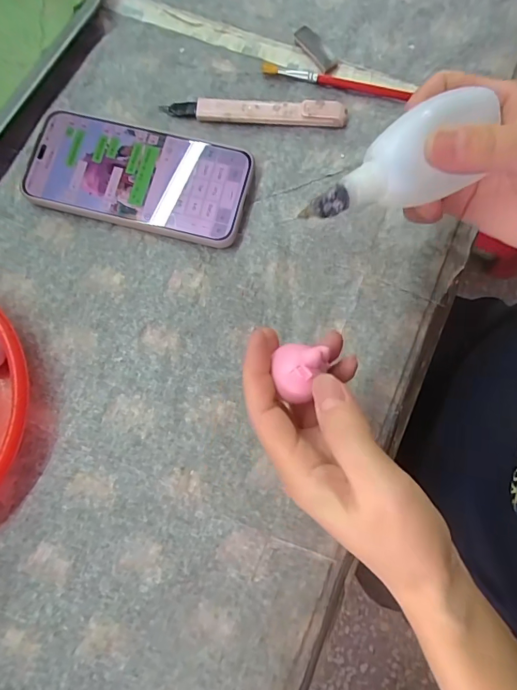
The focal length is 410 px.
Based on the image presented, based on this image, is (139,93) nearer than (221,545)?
No

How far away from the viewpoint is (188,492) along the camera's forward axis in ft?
0.862

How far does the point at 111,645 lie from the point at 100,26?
1.499 feet

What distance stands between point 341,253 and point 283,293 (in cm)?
5.2

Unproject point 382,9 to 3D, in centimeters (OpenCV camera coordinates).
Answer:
(10.2, -27.6, 33.8)

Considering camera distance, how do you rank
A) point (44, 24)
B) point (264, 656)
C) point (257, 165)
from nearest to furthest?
point (264, 656)
point (257, 165)
point (44, 24)

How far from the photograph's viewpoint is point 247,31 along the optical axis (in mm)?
341

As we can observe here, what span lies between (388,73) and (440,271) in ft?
0.552

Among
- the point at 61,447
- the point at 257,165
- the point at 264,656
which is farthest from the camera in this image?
the point at 257,165

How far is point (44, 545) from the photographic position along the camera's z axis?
0.260 m

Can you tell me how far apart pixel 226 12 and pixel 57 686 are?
499 millimetres

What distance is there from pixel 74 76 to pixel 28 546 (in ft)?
1.132

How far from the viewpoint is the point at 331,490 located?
0.173 m

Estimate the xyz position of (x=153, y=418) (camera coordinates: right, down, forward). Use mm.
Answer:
(-70, 49, 273)

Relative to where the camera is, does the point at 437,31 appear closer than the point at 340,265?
No

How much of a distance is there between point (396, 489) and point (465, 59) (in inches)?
13.54

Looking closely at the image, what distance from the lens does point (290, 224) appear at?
0.975ft

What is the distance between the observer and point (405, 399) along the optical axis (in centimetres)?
27.9

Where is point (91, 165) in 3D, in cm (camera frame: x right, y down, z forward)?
(-12.4, -13.3, 30.4)

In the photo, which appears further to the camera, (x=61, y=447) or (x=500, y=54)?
(x=500, y=54)

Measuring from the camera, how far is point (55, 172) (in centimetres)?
30.2

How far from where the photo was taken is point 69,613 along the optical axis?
0.825ft

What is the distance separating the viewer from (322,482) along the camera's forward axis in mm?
174
